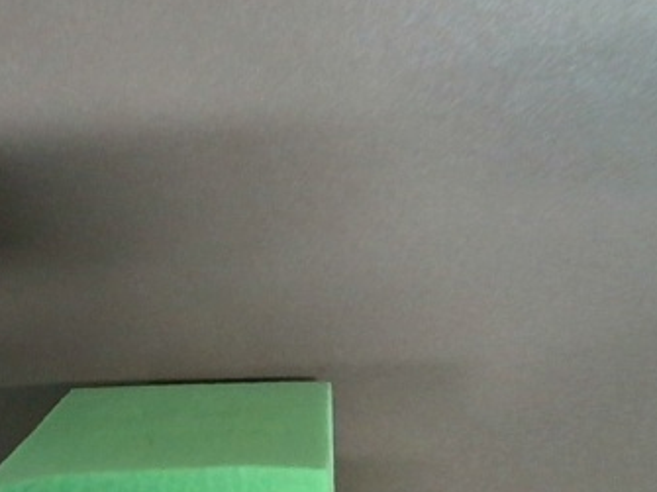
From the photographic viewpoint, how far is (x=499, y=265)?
7.01 inches

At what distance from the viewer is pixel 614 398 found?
0.185 metres

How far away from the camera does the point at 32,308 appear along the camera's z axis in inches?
7.03

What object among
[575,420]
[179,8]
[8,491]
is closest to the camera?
[8,491]

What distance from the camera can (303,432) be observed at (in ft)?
0.450

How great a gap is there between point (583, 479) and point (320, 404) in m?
0.074

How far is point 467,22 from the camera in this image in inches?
6.60

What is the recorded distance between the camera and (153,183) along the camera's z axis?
0.568 feet

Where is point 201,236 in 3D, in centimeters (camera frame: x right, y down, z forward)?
(-3.0, -0.2, 17.6)

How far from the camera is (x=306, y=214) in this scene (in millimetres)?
175

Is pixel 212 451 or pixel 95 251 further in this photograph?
pixel 95 251

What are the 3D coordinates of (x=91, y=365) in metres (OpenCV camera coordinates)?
(-0.059, 0.030, 0.181)

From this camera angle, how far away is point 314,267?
0.582ft

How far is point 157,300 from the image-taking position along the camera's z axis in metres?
0.179

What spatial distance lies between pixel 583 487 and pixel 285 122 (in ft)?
0.371

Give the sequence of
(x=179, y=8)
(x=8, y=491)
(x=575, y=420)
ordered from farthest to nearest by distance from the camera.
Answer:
(x=575, y=420) > (x=179, y=8) > (x=8, y=491)

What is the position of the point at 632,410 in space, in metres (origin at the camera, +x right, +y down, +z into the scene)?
(0.071, 0.039, 0.185)

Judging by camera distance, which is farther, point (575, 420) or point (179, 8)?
point (575, 420)

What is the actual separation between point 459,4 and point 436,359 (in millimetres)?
79

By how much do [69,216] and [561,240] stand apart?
113mm

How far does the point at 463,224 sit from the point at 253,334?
5.5 centimetres
